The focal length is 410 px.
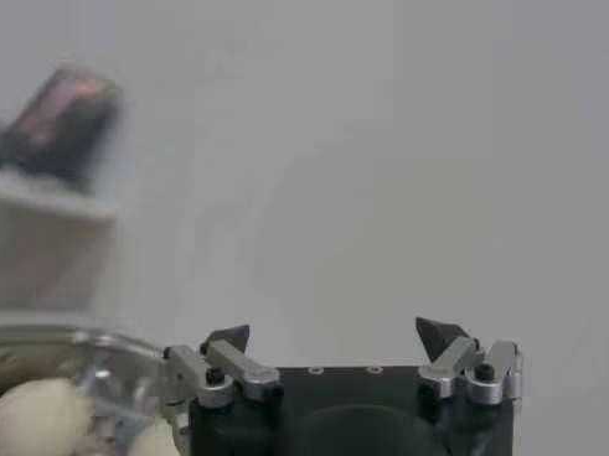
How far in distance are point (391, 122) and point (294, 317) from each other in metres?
0.335

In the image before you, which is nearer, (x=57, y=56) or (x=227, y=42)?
(x=227, y=42)

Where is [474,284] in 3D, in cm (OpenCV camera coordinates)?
(21.5, 7.1, 50.7)

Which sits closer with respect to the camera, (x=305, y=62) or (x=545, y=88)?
(x=545, y=88)

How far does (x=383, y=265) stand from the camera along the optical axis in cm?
57.6

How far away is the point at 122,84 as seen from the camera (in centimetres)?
102.0

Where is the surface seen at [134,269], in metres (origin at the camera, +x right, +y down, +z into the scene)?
(-0.348, 0.086, 0.846)

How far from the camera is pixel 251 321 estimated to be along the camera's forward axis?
26.34 inches

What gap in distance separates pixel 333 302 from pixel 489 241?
233mm

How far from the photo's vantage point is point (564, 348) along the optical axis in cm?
44.0

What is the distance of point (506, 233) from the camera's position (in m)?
0.500

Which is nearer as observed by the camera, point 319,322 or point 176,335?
point 319,322

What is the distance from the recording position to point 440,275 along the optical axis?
1.745 ft

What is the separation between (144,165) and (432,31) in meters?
0.635

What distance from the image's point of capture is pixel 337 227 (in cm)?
62.6

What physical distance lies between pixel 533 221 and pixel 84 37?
1238mm

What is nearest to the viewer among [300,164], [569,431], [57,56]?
[569,431]

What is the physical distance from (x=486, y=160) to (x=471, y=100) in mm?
93

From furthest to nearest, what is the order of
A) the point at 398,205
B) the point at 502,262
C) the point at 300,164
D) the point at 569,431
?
1. the point at 300,164
2. the point at 398,205
3. the point at 502,262
4. the point at 569,431

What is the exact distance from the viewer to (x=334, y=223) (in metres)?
0.630

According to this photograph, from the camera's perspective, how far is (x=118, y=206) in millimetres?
920

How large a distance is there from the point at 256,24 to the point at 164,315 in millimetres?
595

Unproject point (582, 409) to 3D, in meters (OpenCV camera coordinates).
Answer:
(0.297, 0.194, 0.419)
